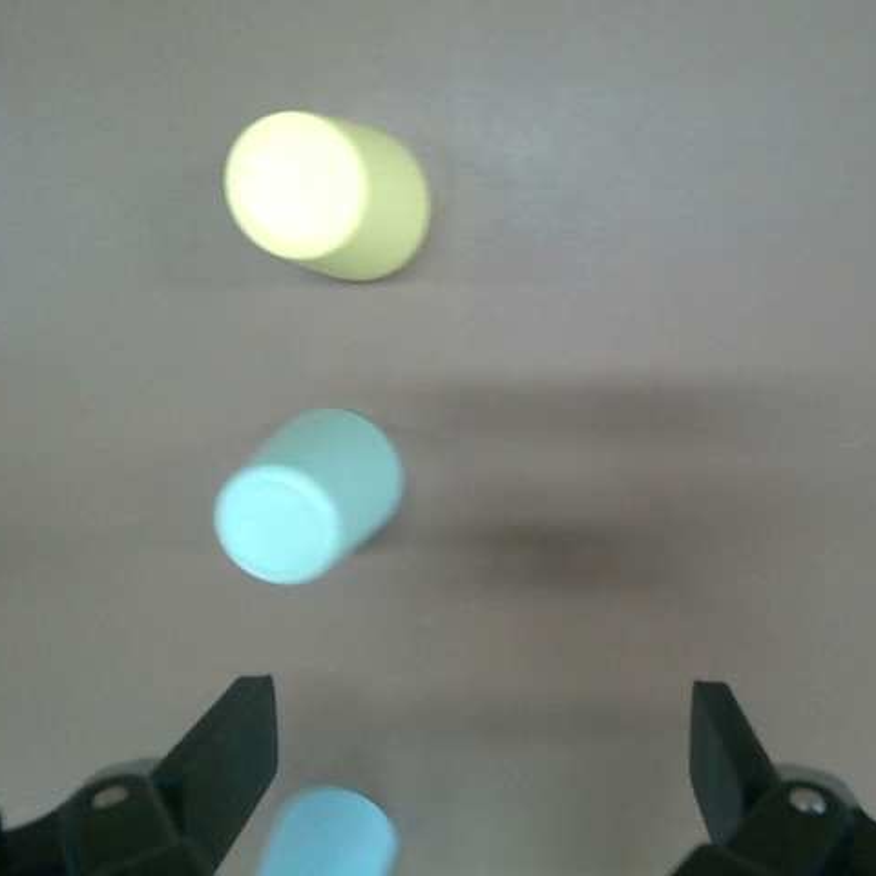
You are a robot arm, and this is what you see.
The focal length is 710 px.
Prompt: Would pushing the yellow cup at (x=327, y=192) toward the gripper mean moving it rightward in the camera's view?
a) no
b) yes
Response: b

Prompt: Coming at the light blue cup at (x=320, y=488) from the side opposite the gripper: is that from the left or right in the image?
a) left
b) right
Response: a

